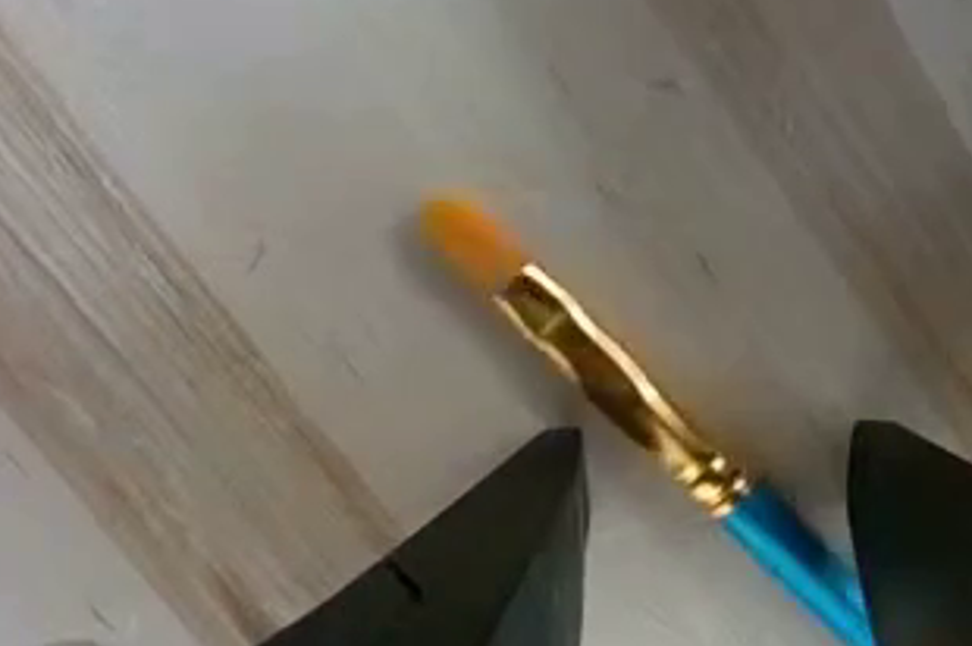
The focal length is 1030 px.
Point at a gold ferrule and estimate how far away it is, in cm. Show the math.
Position in the image: (537, 302)
Opposite edges: (512, 280), (736, 504)
Apparent size = sqrt((736 - 512)^2 + (504 - 280)^2) = 317 px
Actual size: about 3.3 cm
Distance from the camera = focal length * actual size / apparent size = 1030 * 3.3 / 317 = 10.7 cm
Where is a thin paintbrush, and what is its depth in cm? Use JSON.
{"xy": [741, 500], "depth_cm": 10.7}
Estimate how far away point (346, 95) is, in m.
0.098
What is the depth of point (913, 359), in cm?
10.6
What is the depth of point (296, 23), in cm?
9.6
